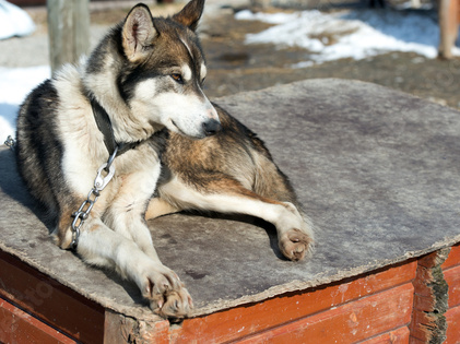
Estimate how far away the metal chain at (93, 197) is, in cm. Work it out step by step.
Edge pixels: (117, 147), (71, 236)
True span ≈ 38.7 cm
Apparent span = sqrt((117 - 71)^2 + (236 - 147)^2) = 100 px
Focal length ≈ 660 px
Distance from the camera = focal length * true span / apparent span = 660 * 38.7 / 100 = 255.4 cm
